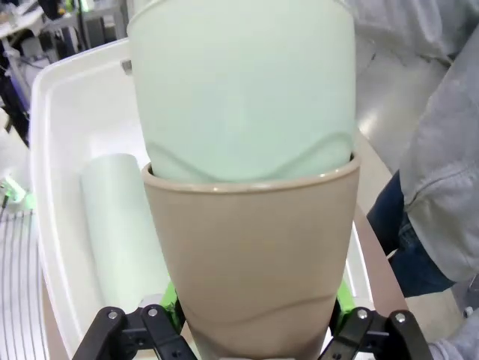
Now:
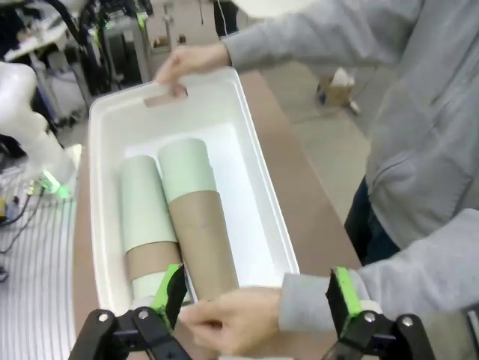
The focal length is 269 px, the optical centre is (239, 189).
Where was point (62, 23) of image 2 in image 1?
[38, 8]
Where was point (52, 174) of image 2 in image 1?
[15, 180]
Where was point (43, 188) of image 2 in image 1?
[6, 197]
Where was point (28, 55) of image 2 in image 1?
[1, 42]
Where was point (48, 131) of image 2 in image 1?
[9, 128]
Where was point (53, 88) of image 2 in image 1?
[26, 77]
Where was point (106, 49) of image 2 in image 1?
[84, 35]
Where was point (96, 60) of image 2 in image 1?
[72, 46]
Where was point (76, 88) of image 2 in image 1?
hidden
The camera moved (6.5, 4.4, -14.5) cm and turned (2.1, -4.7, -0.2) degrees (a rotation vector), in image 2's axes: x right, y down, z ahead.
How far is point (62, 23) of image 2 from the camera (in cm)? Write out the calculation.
Match in image 1: (38, 8)
Lens distortion: too large to triangulate
Depth by eye ~ 178.6 cm
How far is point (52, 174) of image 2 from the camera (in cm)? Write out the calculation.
Match in image 1: (15, 180)
Lens distortion: too large to triangulate
Depth by eye ~ 73.1 cm
